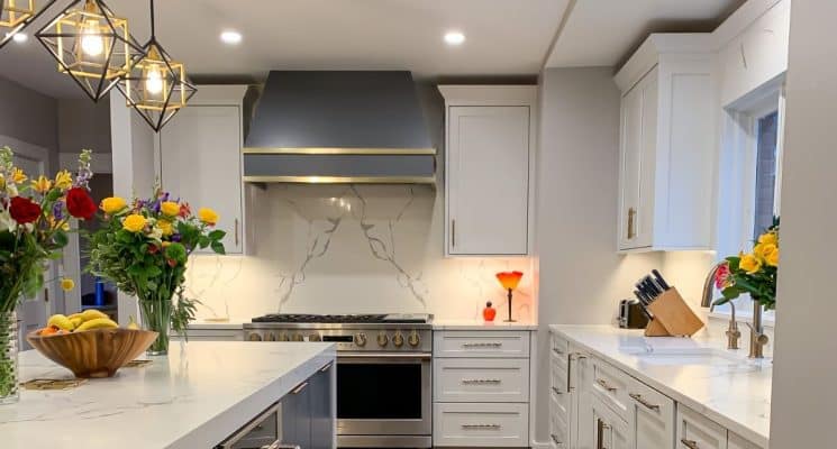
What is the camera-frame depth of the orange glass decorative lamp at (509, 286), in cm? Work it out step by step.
Edge pixels: (509, 270), (509, 322)
Real size across the line of sight: about 35.0 cm
Size in the image = 322 - 270 = 52 px
Focal length: about 500 px
Depth = focal length * real size / size in the image = 500 * 35.0 / 52 = 336.5 cm
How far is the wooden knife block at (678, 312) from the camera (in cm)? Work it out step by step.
Edge pixels: (647, 325), (704, 325)
Real size across the line of sight: about 27.4 cm
Size in the image = 704 - 647 = 57 px
Depth = focal length * real size / size in the image = 500 * 27.4 / 57 = 240.4 cm
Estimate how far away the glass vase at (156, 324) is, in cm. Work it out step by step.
Edge pixels: (155, 299), (153, 355)
Real size across the line of sight: about 18.7 cm
Size in the image = sqrt((155 - 153)^2 + (355 - 299)^2) = 56 px
Depth = focal length * real size / size in the image = 500 * 18.7 / 56 = 167.0 cm
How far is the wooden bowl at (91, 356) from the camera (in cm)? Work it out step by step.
Edge pixels: (28, 340), (157, 335)
Real size across the line of sight: about 34.5 cm
Size in the image = sqrt((157 - 28)^2 + (340 - 335)^2) = 129 px
Depth = focal length * real size / size in the image = 500 * 34.5 / 129 = 133.7 cm
